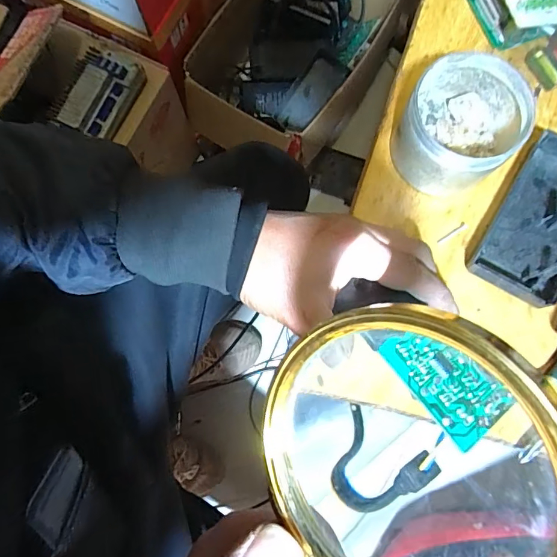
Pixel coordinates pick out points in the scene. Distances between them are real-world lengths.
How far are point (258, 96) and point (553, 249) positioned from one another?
641 mm

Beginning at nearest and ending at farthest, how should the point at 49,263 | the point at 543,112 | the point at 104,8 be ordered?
the point at 49,263 < the point at 543,112 < the point at 104,8

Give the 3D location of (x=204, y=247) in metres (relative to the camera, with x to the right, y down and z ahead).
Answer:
(-0.045, -0.019, 0.259)

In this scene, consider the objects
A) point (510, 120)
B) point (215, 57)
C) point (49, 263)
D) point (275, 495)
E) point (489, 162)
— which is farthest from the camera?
point (215, 57)

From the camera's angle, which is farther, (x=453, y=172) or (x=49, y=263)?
(x=453, y=172)

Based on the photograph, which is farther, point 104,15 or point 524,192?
point 104,15

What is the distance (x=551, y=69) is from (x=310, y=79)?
0.54 m

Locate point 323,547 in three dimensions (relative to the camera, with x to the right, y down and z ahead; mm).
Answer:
(14, 85, 135)

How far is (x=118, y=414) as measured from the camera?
39.8cm

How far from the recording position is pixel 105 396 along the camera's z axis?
0.39m

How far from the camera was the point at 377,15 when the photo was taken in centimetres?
84.3

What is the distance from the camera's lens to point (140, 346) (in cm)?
42.2

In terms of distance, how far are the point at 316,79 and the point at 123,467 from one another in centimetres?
73.0

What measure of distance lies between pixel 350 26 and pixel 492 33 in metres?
0.63

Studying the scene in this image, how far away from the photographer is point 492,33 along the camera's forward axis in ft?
1.20

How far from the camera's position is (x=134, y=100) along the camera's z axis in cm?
62.8

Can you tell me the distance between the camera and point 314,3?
832 mm

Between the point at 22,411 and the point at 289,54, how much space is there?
73.3cm

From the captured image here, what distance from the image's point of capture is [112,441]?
38.8 centimetres

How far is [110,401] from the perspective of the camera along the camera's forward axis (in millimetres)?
395

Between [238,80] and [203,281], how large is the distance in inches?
27.82

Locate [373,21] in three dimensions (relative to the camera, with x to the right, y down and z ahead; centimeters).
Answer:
(18.3, -49.2, 82.0)
